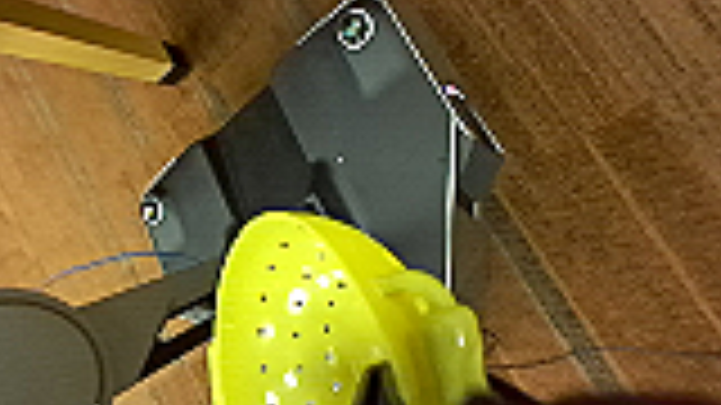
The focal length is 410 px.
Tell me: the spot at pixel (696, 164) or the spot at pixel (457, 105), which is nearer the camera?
The spot at pixel (457, 105)
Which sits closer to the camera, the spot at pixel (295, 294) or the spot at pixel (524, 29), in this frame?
The spot at pixel (295, 294)
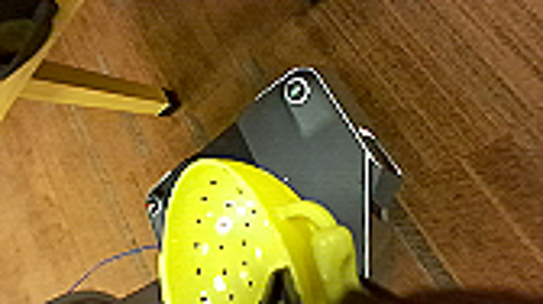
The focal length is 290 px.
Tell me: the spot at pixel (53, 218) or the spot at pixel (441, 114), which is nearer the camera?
The spot at pixel (441, 114)
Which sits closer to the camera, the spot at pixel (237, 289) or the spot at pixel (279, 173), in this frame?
The spot at pixel (237, 289)
